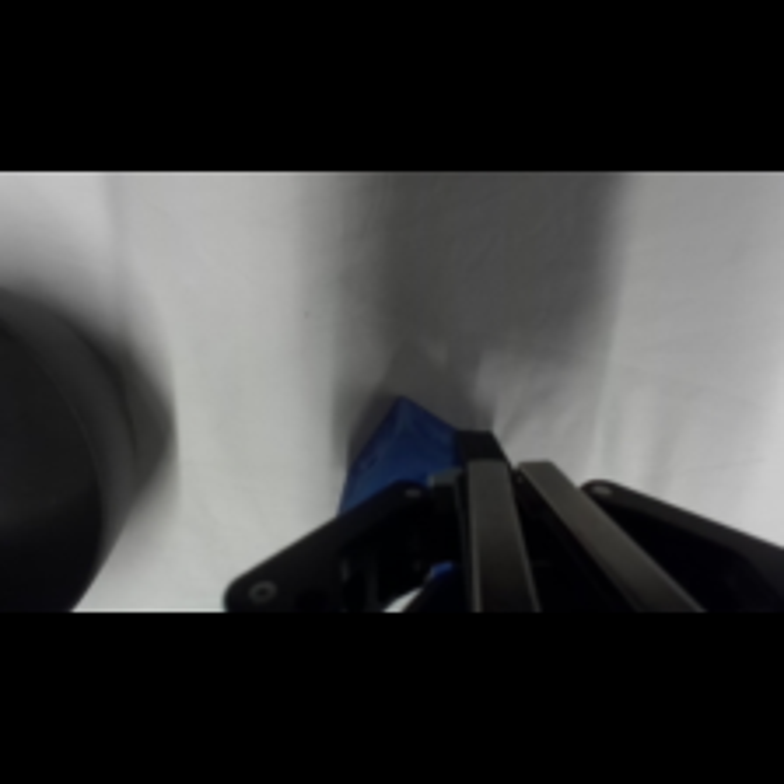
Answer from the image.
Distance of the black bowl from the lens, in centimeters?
~22 cm.
